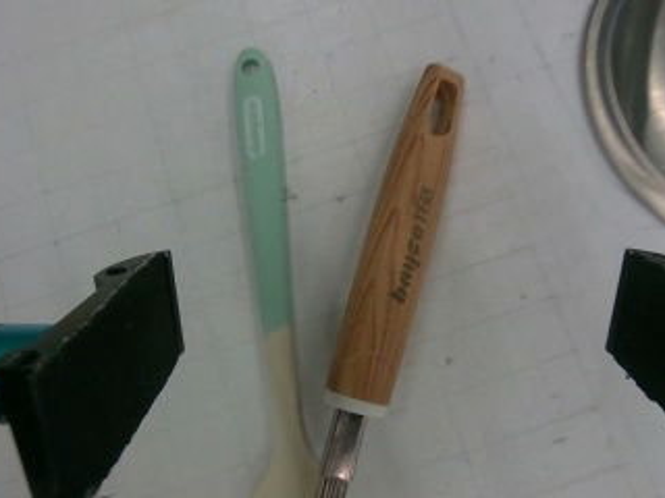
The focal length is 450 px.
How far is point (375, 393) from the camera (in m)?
0.134
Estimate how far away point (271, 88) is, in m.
0.170
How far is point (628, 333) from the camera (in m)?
0.088
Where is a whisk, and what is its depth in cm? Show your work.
Position in the image: (400, 247)
Endpoints: (356, 275), (418, 292)
Apparent size = sqrt((418 - 356)^2 + (292 - 275)^2) = 64 px
Physical size: about 2.0 cm
Depth = focal length * physical size / apparent size = 450 * 2.0 / 64 = 14.1 cm
